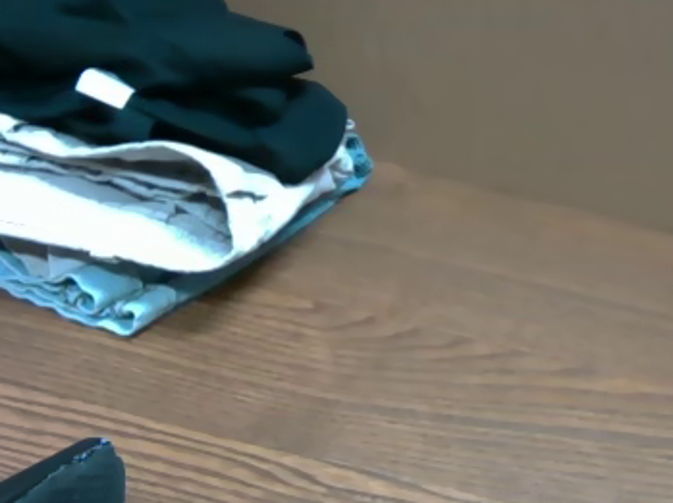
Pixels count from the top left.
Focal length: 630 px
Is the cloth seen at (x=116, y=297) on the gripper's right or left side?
Left
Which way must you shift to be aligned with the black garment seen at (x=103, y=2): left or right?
Left
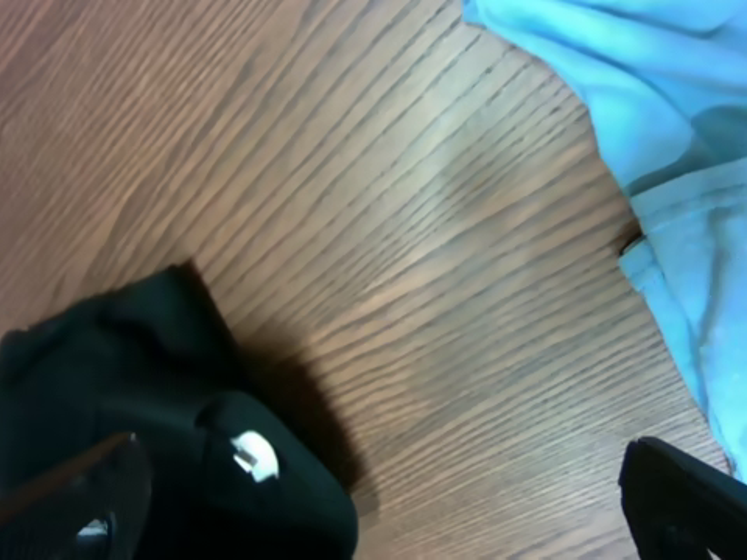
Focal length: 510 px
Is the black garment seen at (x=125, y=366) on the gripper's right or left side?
Left
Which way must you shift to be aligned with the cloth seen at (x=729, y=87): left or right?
Right
